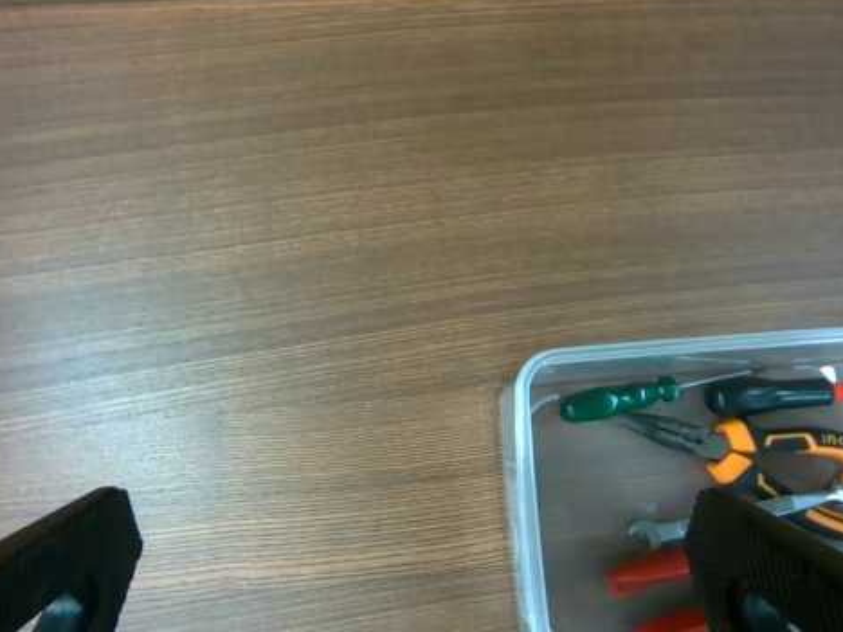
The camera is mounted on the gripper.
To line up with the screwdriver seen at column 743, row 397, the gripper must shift right.
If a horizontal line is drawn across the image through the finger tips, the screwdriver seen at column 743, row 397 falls above it.
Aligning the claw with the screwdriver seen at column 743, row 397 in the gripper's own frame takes 19.2 cm right and 12.5 cm down.
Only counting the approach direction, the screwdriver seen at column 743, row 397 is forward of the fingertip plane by 21.5 cm.
